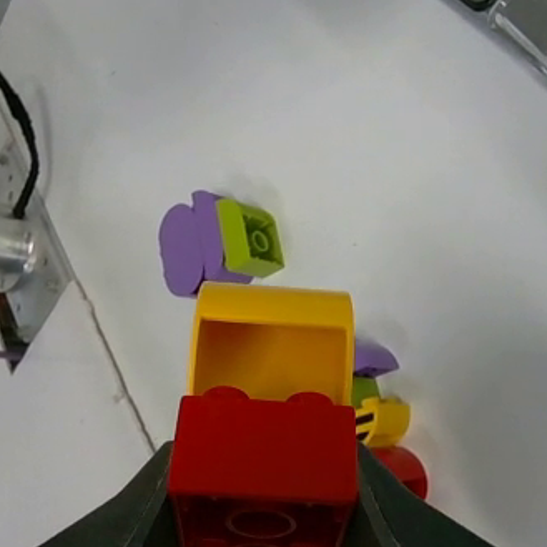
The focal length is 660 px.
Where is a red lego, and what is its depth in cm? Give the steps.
Pixel: (265, 473)
Edges: (171, 495), (355, 504)
Apparent size = √((355 - 171)² + (504 - 495)²) = 184 px
Physical size ≈ 3.1 cm
Distance = focal length × physical size / apparent size = 660 × 3.1 / 184 = 11.1 cm
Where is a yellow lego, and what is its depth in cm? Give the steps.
Pixel: (271, 343)
Edges: (193, 338), (353, 348)
Apparent size = √((353 - 193)² + (348 - 338)²) = 160 px
Physical size ≈ 3.2 cm
Distance = focal length × physical size / apparent size = 660 × 3.2 / 160 = 13.2 cm
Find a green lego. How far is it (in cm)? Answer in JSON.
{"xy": [250, 228], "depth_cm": 40.5}
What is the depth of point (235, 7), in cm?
45.0
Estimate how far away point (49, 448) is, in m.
0.569
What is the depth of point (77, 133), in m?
0.579
